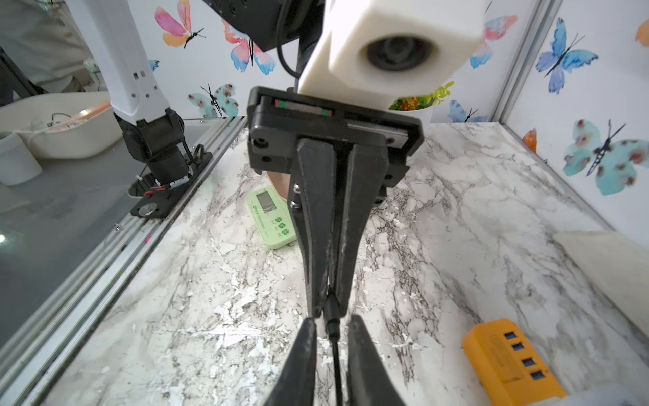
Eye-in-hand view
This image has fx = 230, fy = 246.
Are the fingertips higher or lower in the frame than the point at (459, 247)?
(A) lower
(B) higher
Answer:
A
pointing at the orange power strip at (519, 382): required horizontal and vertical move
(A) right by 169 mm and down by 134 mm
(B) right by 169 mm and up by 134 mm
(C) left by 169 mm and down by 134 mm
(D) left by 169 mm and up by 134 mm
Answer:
A
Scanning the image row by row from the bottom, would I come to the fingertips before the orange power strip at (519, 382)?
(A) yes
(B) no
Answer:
B
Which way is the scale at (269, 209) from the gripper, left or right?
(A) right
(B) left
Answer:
B
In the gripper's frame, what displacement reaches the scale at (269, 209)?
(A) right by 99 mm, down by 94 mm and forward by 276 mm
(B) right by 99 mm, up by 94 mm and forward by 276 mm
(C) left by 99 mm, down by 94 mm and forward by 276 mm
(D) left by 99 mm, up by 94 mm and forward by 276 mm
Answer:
C
